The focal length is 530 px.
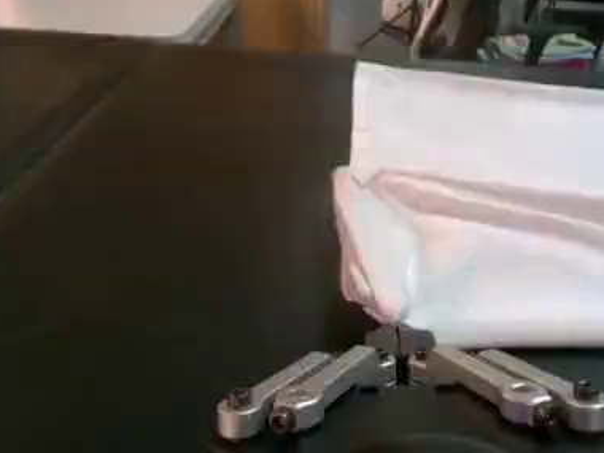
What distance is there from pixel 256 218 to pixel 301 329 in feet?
0.306

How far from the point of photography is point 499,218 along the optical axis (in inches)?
11.81

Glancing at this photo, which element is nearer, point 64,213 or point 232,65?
point 64,213

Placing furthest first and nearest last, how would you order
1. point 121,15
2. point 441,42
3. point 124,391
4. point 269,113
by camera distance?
point 441,42
point 121,15
point 269,113
point 124,391

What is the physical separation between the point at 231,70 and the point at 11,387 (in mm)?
367

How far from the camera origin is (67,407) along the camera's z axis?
0.213 metres

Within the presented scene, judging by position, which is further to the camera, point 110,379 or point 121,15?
point 121,15

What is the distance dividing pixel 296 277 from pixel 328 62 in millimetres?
330

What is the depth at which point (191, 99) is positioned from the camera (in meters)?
0.458

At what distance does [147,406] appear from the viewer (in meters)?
0.212

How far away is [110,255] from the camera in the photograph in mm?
288

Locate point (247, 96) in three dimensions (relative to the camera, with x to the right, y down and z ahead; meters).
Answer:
(-0.047, -0.114, 0.466)

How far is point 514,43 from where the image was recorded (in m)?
1.572

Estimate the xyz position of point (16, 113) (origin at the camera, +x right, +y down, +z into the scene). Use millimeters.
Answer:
(-214, -86, 426)

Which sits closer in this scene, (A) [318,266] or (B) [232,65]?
(A) [318,266]

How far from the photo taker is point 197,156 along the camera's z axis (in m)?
0.377

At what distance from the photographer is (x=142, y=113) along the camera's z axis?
432mm

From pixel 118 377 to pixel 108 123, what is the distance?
249 millimetres

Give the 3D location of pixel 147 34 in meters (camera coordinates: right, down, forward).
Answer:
(-0.174, -0.219, 0.617)

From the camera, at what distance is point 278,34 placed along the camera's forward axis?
1178mm

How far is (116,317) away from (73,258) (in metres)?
0.053

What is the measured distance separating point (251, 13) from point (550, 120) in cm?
92.9

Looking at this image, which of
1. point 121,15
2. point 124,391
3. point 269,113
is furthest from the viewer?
point 121,15
